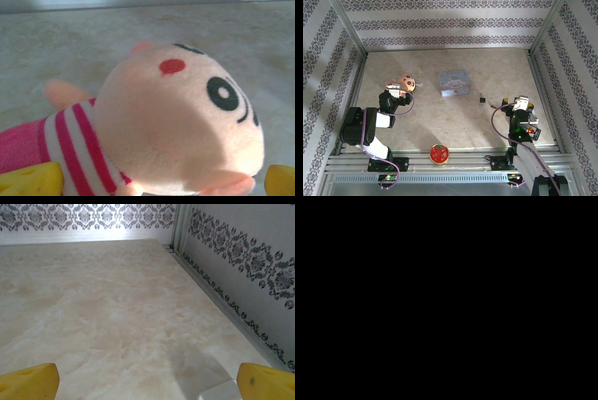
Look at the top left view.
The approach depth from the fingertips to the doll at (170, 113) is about 22 mm.
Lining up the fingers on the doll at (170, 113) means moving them 4 mm to the right and 19 mm up.
